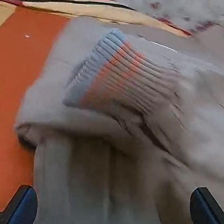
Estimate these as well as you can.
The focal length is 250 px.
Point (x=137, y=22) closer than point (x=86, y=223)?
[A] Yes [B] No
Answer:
B
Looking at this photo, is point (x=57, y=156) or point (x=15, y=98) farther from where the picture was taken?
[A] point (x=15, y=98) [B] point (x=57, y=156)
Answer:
A
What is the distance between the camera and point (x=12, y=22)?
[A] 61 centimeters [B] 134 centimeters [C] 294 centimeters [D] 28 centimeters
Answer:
D
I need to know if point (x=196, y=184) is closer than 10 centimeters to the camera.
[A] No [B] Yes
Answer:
A
